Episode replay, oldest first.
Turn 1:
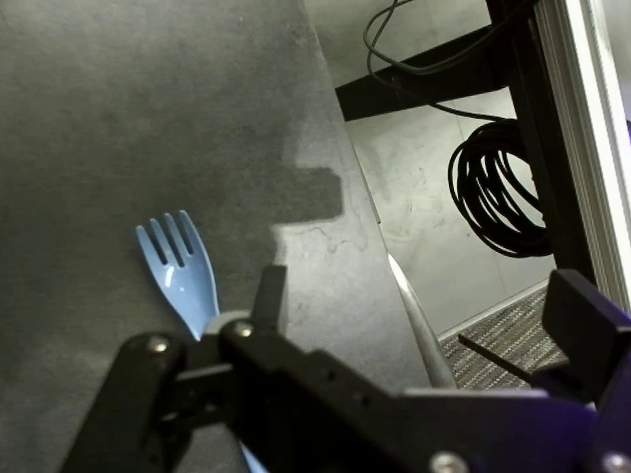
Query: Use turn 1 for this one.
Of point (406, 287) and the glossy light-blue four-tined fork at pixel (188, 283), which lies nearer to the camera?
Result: glossy light-blue four-tined fork at pixel (188, 283)
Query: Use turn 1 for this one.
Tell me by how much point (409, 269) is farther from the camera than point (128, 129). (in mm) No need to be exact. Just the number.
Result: 1108
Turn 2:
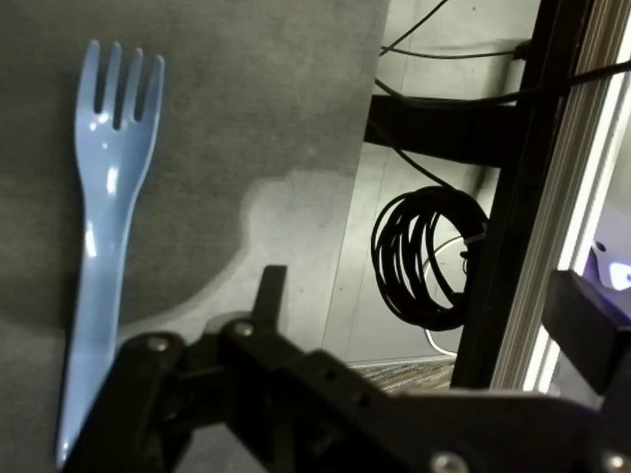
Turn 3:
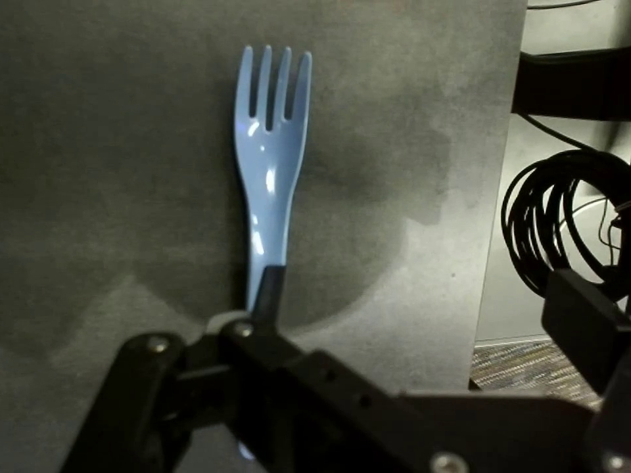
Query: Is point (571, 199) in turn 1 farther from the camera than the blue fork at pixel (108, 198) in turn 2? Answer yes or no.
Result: yes
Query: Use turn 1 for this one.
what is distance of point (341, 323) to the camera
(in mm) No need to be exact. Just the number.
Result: 271
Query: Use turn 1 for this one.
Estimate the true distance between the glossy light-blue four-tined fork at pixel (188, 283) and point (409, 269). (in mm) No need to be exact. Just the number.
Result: 1145
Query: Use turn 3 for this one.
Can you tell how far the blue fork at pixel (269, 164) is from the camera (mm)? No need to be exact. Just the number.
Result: 184
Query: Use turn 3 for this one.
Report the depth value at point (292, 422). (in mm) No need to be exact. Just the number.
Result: 95
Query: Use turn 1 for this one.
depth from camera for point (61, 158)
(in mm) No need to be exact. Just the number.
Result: 223
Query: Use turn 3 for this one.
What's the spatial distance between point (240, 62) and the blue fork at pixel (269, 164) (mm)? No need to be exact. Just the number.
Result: 38
